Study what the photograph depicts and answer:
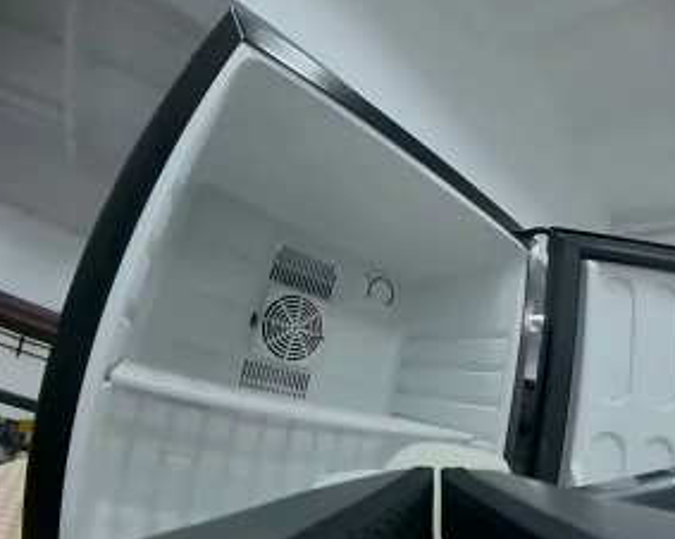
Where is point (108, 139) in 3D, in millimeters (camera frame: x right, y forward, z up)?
(-1434, 2115, 800)

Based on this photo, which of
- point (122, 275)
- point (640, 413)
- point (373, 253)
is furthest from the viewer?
point (373, 253)

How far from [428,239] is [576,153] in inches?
134.46

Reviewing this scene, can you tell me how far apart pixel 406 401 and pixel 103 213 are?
0.42m

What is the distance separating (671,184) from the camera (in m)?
2.64

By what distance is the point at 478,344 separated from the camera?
0.40 metres

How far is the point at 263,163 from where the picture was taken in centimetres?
36.9

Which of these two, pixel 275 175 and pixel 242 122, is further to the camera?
pixel 275 175

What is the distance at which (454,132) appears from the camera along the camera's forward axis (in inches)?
74.07

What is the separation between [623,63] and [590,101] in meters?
0.44

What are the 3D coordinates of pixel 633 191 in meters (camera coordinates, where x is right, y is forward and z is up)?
(3.035, 2.949, 0.894)

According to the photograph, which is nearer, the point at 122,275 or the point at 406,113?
the point at 122,275

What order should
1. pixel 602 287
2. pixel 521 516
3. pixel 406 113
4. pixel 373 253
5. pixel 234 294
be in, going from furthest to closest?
pixel 406 113
pixel 373 253
pixel 234 294
pixel 602 287
pixel 521 516

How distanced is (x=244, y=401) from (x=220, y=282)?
0.19 metres

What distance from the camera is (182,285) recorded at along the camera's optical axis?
0.40m

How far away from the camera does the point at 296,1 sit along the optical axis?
4.450 feet

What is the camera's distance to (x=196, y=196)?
422mm

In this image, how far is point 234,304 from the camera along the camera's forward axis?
42.8 centimetres

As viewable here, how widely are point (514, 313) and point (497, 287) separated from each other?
4.5 cm

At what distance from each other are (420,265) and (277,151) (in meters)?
0.26

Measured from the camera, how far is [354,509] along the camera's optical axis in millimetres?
77

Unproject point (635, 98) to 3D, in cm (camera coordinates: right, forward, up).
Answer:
(233.3, 217.4, 148.3)

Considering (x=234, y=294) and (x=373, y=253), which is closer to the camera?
(x=234, y=294)
